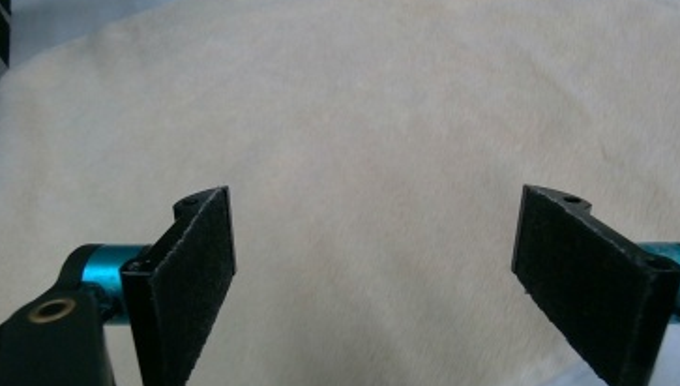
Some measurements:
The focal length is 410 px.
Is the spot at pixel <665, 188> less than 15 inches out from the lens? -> yes
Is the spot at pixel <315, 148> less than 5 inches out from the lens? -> no
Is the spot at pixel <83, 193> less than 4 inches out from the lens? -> no
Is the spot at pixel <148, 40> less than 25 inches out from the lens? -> yes
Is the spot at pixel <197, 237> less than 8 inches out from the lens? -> yes
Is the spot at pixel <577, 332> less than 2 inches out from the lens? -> no
